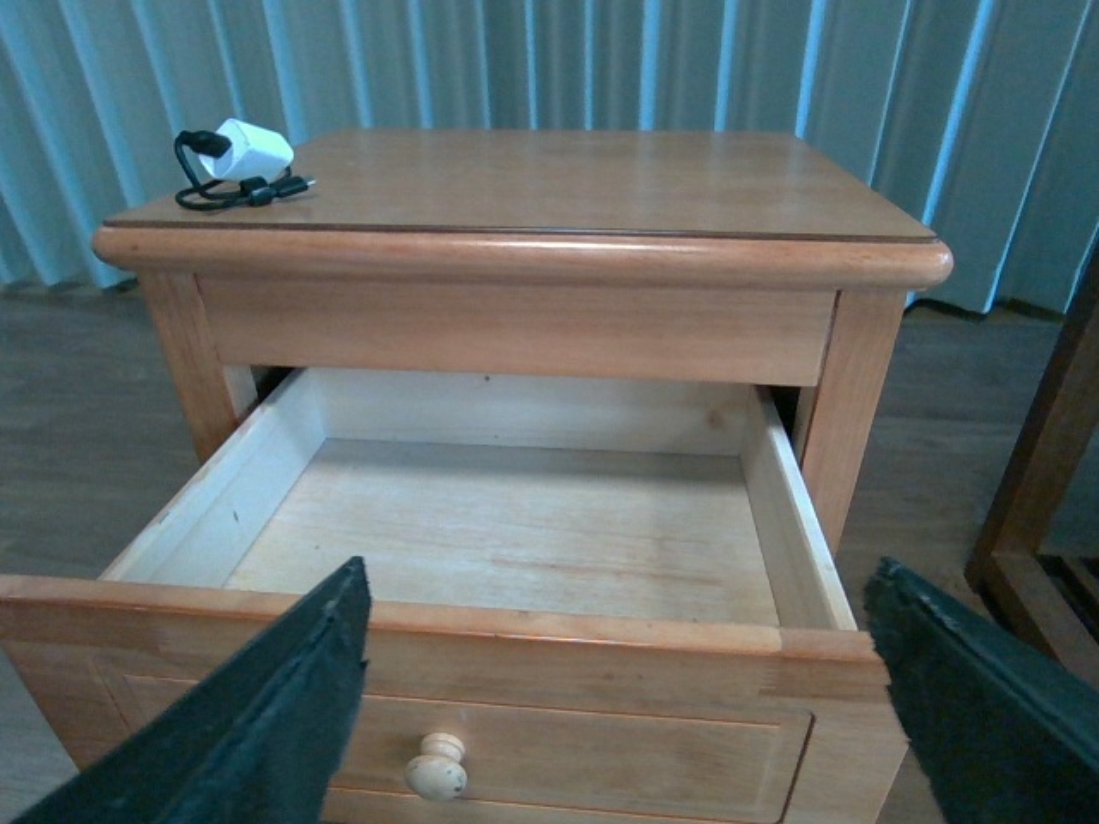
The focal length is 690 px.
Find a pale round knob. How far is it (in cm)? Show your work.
Position in the image: (435, 768)
Opposite edges: (407, 766), (462, 766)
Size in pixels = 462 - 407 = 55 px
Physical size: about 2.3 cm
Distance from the camera = focal length * physical size / size in pixels = 690 * 2.3 / 55 = 28.9 cm
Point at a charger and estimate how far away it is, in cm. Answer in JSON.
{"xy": [236, 157], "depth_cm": 41.1}
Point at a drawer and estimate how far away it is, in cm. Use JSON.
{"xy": [516, 634], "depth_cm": 25.3}
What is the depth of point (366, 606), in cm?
9.8
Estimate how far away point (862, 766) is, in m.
0.27
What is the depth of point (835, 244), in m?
0.36
